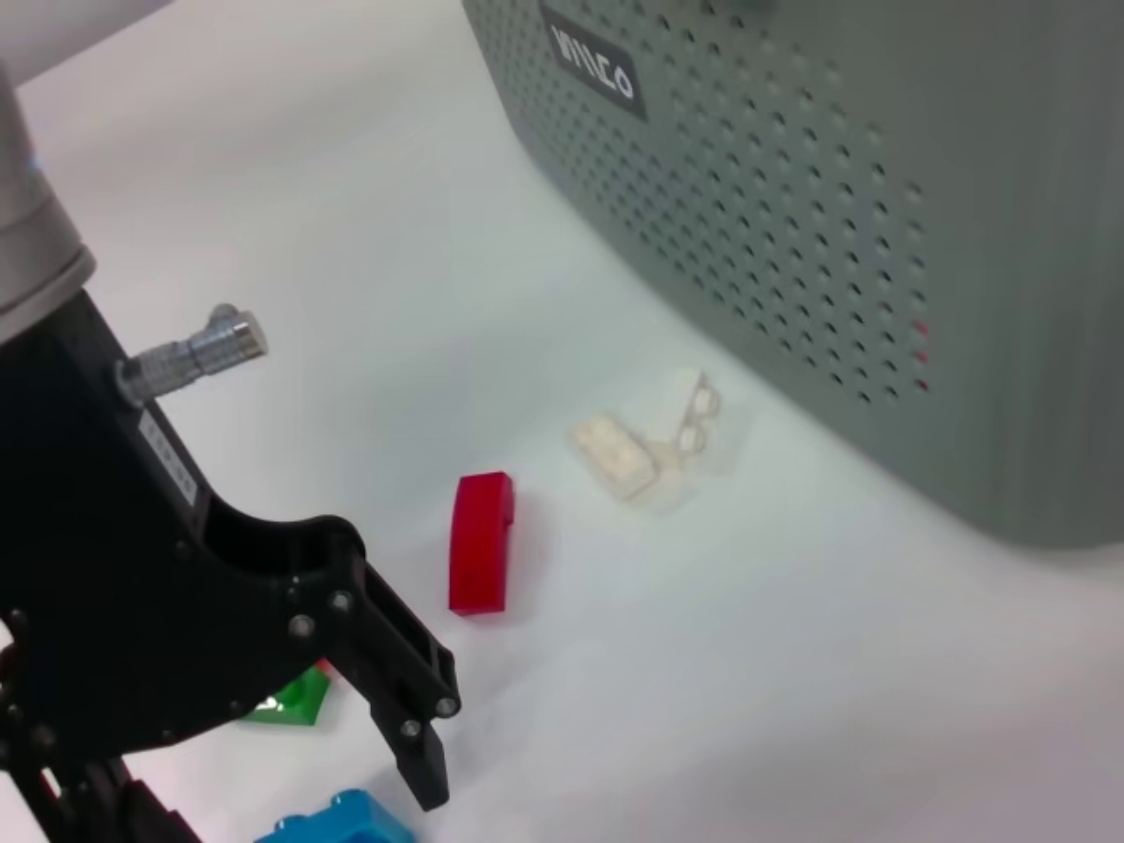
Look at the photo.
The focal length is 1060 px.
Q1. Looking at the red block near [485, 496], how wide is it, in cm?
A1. 1.7 centimeters

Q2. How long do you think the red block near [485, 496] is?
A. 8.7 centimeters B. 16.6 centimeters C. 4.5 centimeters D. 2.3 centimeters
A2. C

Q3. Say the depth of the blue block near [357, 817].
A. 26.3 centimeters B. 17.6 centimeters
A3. A

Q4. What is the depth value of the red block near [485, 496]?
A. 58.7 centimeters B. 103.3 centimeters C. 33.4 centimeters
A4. C

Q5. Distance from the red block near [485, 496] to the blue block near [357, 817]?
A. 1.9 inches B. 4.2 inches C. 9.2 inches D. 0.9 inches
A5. B

